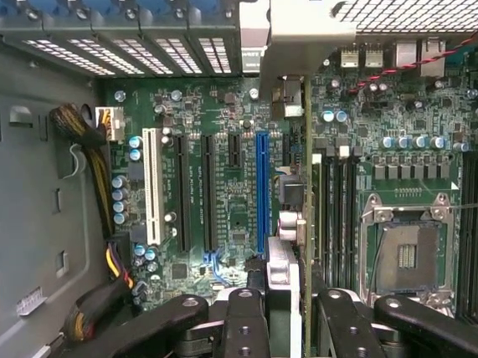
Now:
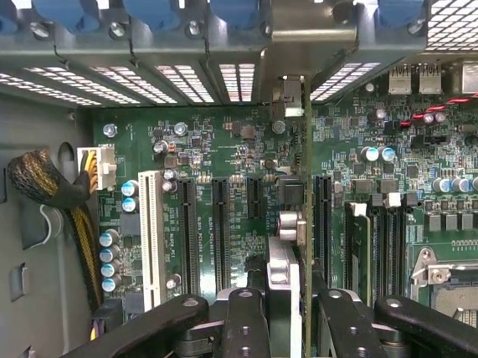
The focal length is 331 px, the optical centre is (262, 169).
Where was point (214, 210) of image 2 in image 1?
[203, 159]
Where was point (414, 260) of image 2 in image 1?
[364, 204]
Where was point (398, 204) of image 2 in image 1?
[347, 155]
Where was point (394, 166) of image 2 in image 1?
[348, 126]
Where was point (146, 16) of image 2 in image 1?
[149, 5]
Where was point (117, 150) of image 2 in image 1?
[125, 112]
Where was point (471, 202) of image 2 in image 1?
[411, 157]
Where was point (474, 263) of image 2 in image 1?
[412, 206]
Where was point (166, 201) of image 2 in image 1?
[164, 153]
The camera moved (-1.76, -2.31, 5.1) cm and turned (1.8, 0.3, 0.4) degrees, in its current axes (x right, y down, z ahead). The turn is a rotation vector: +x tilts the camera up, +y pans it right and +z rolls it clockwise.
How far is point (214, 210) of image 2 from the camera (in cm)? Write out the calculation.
Same point in image 1: (203, 159)
Lens distortion: small
With the camera's turn undone = (203, 159) rotated by (-1.8, -0.3, -0.4) degrees = (201, 170)
Disparity in y = 170 − 210 = -40 px
Pixels from centre = 170 − 169 = 1 px
Depth = (focal length × move down − pixels from centre × move ahead) / disparity = (331 × (-2.31) − 1 × 5.1) / (-40) = (-764.61 − 5.1) / (-40) = -769.71 / (-40) = 19.2 cm
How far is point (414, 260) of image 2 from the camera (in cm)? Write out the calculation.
Same point in image 1: (364, 204)
Lens distortion: small
With the camera's turn undone = (364, 204) rotated by (-1.8, -0.3, -0.4) degrees = (363, 214)
Disparity in x = 363 − 414 = -51 px
Pixels from centre = 363 − 262 = 101 px
Depth = (focal length × move right − pixels from centre × move ahead) / disparity = (331 × (-1.76) − 101 × 5.1) / (-51) = (-582.56 − 515.1) / (-51) = -1097.66 / (-51) = 21.5 cm
